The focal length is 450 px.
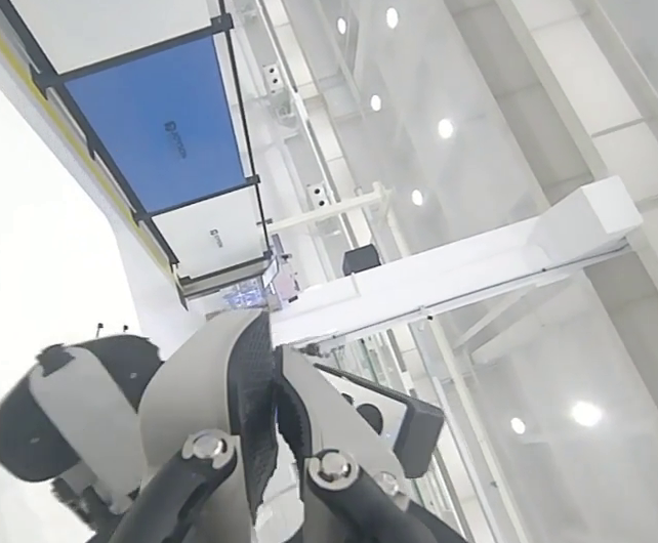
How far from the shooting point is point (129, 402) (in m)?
0.131

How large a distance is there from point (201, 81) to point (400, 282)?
1.741 meters

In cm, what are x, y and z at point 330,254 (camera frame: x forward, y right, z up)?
(470.0, -3.6, 12.5)

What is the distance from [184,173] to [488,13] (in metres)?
2.663

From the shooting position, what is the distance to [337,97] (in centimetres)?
517.6

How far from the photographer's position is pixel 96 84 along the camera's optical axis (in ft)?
5.943

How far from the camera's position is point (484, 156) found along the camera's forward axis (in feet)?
12.696

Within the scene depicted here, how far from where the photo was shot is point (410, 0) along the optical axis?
4.262 m

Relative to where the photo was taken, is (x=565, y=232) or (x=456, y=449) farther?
(x=456, y=449)

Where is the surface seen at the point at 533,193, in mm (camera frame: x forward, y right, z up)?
(3521, 1369, 500)

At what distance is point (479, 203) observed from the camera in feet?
13.177

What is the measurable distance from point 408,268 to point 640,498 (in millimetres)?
2197

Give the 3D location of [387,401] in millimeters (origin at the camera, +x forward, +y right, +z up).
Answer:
(213, 25, -62)

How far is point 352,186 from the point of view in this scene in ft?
16.582

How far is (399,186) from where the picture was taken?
4913mm

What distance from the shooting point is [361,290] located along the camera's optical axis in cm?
311.4

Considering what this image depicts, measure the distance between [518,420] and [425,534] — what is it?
4.648m

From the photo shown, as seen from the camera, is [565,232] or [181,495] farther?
[565,232]

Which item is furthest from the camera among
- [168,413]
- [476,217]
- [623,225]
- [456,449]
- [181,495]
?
[456,449]

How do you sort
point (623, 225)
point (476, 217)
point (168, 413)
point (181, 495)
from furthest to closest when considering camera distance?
point (476, 217) > point (623, 225) > point (168, 413) > point (181, 495)

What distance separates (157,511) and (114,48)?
2.046 m

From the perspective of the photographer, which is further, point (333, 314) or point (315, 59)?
point (315, 59)

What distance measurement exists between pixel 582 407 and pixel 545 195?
1569mm
